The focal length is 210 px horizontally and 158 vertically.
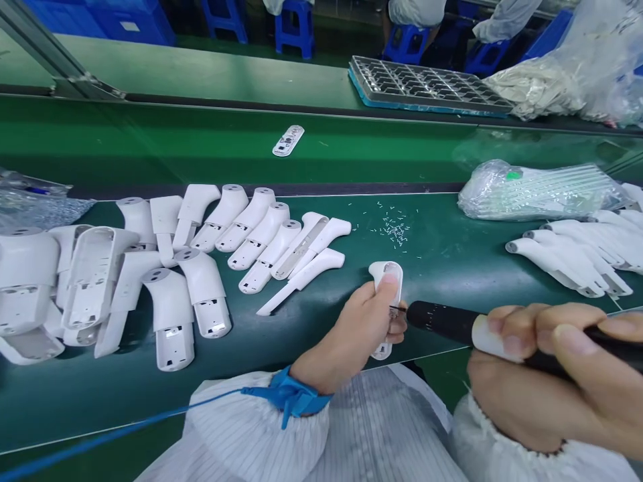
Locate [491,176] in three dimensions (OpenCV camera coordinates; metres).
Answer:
(0.316, -0.160, 0.340)

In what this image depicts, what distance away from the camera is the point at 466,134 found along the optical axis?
849 mm

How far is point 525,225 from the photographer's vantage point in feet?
1.25

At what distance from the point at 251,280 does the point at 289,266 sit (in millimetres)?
54

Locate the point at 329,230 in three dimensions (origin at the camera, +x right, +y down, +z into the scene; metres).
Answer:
(0.014, -0.020, 0.313)

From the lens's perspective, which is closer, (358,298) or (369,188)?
(358,298)

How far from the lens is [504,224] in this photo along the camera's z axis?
1.238ft

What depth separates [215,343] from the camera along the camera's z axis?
10.55 inches

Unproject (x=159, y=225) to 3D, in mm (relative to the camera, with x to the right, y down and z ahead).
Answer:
(-206, -27, 309)

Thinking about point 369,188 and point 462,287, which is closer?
point 462,287

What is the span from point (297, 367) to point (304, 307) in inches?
4.36

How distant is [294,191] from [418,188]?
9.82 inches

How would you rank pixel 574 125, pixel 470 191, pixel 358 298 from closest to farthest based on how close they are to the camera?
pixel 358 298
pixel 470 191
pixel 574 125

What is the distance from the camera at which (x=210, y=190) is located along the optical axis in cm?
34.8

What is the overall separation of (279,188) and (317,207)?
0.09m

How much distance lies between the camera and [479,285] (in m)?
0.31

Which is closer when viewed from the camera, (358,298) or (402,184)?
(358,298)

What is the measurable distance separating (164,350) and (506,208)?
1.859 feet

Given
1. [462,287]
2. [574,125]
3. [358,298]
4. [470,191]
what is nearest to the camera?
[358,298]

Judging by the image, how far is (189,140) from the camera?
2.060 ft

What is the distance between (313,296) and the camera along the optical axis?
297mm

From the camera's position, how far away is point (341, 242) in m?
0.34

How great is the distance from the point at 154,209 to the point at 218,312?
0.661 feet
